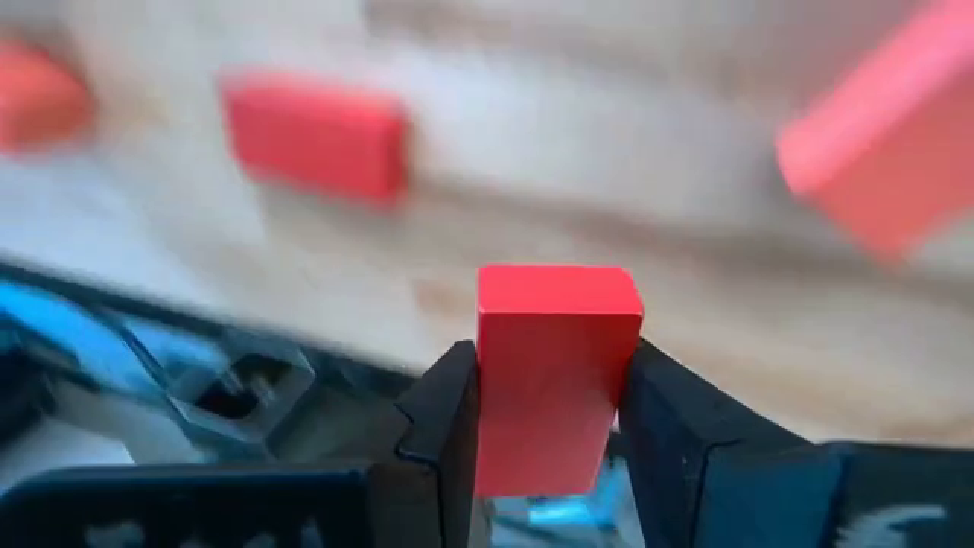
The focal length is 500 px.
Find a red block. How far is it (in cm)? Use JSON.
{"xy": [559, 311], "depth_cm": 8.9}
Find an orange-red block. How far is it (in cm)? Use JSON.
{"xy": [46, 99], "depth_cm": 18.8}
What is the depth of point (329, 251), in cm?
20.5
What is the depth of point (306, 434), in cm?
21.5
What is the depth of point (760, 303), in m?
0.16
